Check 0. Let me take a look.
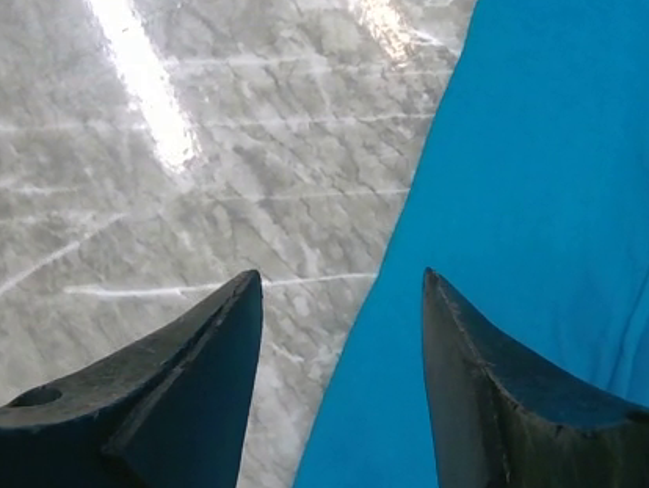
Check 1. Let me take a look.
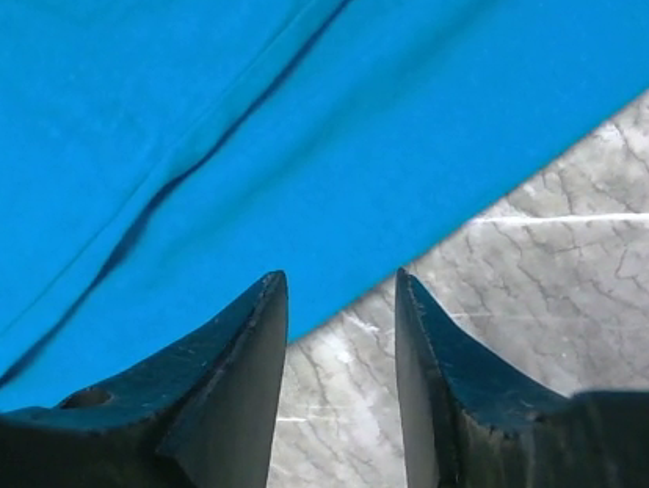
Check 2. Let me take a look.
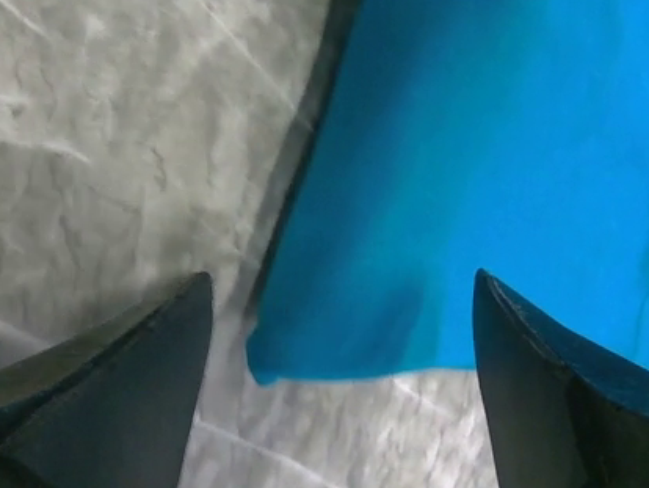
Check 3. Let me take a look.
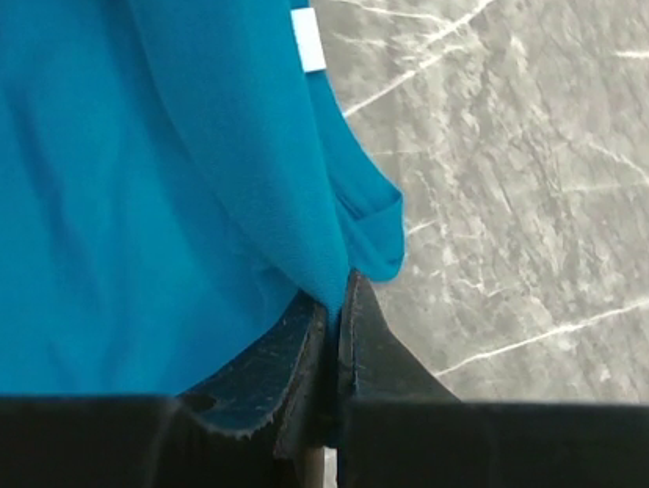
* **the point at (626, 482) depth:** 31 millimeters
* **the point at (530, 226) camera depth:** 321 millimeters
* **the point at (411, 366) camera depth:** 90 millimeters
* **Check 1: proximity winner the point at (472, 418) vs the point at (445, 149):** the point at (472, 418)
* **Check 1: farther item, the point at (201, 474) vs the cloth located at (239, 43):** the cloth located at (239, 43)
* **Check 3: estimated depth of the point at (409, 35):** 280 millimeters
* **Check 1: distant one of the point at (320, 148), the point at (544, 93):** the point at (320, 148)
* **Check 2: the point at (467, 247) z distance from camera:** 182 millimeters
